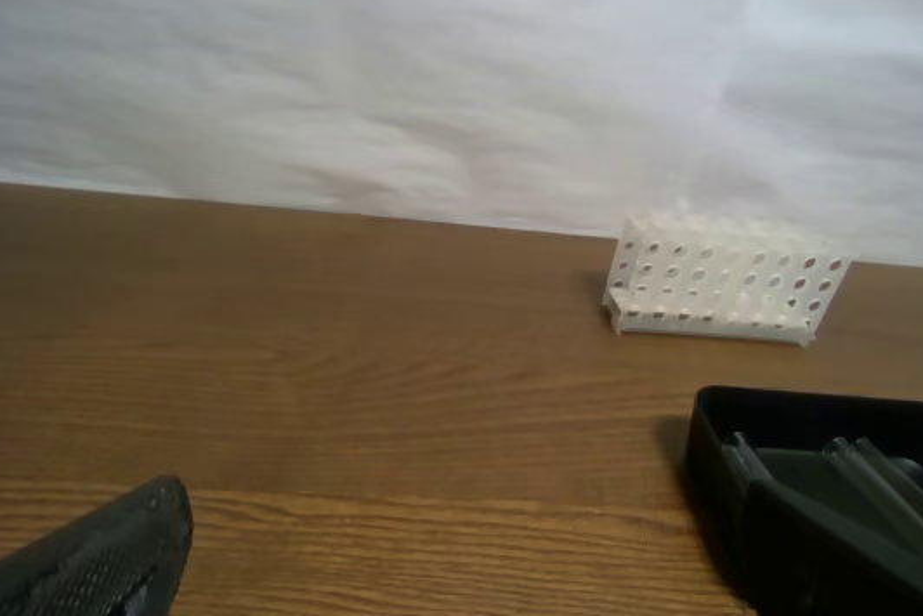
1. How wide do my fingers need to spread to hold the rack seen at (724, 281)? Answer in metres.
roughly 0.099 metres
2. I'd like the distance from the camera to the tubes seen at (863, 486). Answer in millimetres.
roughly 346 millimetres
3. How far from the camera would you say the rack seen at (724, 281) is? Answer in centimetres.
roughly 46.0 centimetres
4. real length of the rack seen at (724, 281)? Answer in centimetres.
roughly 19.1 centimetres
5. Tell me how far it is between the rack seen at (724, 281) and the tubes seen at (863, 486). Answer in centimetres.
roughly 17.8 centimetres
